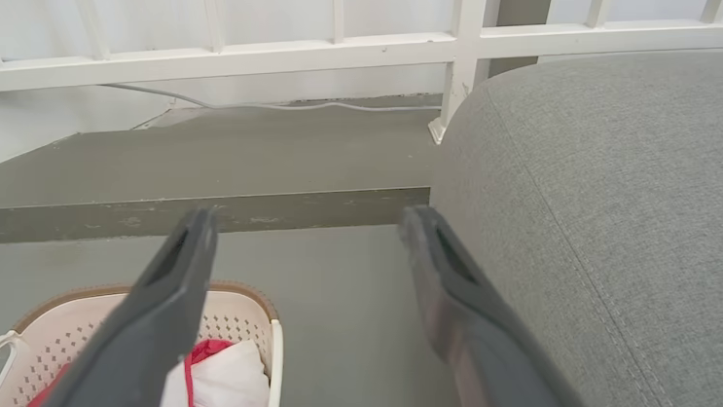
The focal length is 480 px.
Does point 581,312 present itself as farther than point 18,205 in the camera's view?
No

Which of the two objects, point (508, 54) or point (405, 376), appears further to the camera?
point (508, 54)

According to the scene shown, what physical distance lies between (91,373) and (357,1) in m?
0.98

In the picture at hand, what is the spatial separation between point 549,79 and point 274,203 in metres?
0.44

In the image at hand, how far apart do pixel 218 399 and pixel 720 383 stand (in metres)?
0.42

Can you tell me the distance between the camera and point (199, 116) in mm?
978

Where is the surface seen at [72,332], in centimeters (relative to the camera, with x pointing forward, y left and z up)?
(49.9, 32.2, -14.6)

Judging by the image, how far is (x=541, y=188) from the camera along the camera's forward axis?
0.35m

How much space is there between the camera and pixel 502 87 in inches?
18.61

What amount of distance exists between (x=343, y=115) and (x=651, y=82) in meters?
0.61

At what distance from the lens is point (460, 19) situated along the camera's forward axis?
0.74 m

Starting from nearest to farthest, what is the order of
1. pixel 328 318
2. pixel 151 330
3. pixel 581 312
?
pixel 151 330
pixel 581 312
pixel 328 318

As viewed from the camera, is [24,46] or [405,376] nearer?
[405,376]

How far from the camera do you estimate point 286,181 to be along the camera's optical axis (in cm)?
76.8

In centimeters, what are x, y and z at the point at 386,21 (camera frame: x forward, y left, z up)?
(97.3, -5.4, 37.4)

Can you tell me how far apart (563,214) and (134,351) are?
0.31 metres

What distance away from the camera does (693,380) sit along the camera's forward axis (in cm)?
23.1

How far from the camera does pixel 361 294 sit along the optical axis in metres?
0.67

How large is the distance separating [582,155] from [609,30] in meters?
0.54

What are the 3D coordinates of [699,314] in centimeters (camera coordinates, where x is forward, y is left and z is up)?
(25.2, -16.3, -5.3)

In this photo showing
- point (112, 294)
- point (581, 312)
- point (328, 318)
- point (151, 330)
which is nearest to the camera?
point (151, 330)

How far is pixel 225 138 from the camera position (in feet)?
2.90

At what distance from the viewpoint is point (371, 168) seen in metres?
0.80
